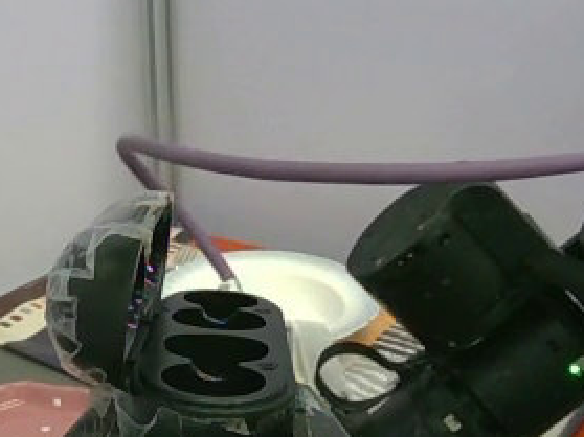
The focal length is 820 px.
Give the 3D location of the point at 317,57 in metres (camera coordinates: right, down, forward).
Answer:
(0.024, -0.167, 0.884)

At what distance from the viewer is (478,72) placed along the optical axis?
80.2 centimetres

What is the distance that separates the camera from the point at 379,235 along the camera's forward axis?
1.193 ft

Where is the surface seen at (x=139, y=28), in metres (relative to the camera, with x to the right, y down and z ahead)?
(-0.178, -0.218, 0.954)

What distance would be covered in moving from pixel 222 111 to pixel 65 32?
0.20 meters

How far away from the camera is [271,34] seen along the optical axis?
906 mm

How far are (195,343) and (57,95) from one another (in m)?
0.79

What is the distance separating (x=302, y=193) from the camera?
36.92 inches

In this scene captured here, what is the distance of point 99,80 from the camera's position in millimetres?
913

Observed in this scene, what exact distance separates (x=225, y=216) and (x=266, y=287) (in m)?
0.21

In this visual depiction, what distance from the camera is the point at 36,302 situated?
0.81 metres

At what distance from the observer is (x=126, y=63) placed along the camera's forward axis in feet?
3.11

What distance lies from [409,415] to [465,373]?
32 mm

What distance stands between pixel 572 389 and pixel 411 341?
1.354ft

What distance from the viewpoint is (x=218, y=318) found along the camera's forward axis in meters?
0.14

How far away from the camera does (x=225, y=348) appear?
13.1 cm

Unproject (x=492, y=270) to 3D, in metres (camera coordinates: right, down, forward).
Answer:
(0.079, 0.021, 0.333)
